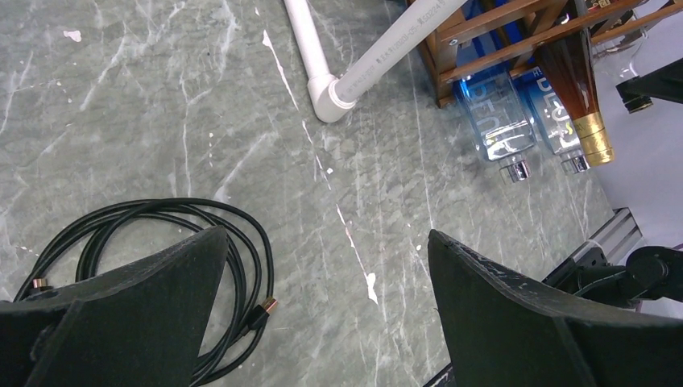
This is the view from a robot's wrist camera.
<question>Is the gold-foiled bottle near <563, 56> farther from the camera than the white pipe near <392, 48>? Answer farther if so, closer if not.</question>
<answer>Farther</answer>
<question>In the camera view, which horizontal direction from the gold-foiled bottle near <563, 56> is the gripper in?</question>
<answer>Left</answer>
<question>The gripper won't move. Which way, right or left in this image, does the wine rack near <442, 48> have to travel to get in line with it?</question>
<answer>Left</answer>
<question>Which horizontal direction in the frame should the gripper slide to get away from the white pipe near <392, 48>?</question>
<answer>Left</answer>
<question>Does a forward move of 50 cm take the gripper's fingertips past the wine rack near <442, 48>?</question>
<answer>Yes</answer>
